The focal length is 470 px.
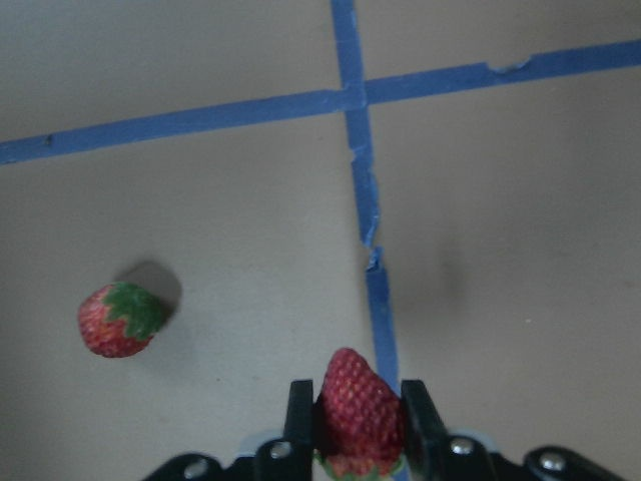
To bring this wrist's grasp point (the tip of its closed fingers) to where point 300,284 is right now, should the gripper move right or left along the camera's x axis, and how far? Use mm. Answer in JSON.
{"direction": "left", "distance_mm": 21}

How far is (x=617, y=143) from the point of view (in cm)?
18.5

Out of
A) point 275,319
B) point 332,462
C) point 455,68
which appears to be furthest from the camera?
point 275,319

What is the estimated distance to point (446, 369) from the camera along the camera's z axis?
0.20 metres

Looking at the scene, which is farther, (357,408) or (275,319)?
(275,319)

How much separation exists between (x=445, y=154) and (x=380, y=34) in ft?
0.18

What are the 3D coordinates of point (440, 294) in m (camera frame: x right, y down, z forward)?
(0.051, 0.022, 0.200)

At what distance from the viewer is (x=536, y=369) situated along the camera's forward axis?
0.20 meters

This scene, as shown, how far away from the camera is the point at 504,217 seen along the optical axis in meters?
0.19

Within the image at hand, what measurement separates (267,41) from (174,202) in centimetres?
8.0

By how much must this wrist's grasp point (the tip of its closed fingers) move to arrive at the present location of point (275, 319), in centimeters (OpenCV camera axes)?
(-3.3, -2.3, 4.9)

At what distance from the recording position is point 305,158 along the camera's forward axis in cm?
19.8

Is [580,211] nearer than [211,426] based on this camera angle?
Yes

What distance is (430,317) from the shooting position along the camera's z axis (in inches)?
7.96

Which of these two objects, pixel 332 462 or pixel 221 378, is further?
pixel 221 378

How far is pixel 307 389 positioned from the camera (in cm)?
15.1

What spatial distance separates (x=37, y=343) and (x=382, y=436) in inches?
7.11

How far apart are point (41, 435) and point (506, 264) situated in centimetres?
23.8

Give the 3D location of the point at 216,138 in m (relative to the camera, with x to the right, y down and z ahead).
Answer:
(-0.045, -0.045, 0.201)

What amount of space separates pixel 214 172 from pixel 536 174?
13.5 cm

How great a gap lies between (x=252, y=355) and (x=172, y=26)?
0.483ft

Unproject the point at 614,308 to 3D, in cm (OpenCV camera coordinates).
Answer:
(12.2, 2.8, 19.4)

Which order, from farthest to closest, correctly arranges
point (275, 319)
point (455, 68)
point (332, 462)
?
point (275, 319)
point (455, 68)
point (332, 462)

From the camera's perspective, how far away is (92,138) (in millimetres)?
207

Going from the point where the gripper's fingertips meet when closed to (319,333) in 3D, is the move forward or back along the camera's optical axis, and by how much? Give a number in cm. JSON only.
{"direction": "forward", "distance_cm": 4.8}

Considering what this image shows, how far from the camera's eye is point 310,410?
0.14m

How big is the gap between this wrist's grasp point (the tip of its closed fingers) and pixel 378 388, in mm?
25
